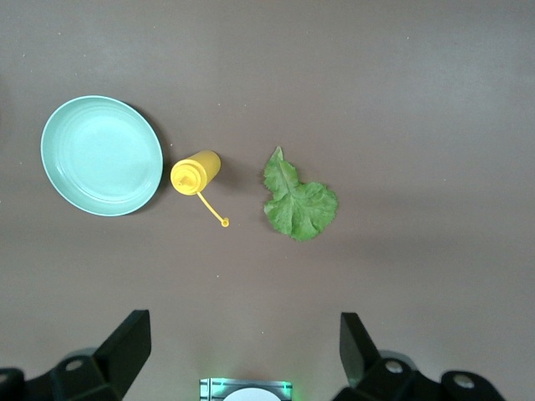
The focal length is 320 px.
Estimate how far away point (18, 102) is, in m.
0.528
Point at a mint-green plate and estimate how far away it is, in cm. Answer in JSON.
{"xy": [101, 150], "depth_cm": 54.4}
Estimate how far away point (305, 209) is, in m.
0.568
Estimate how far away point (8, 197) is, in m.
0.572
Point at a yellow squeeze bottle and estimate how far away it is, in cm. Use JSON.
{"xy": [194, 171], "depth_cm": 40.7}
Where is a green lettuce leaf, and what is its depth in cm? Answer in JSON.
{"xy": [302, 209], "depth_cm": 56.7}
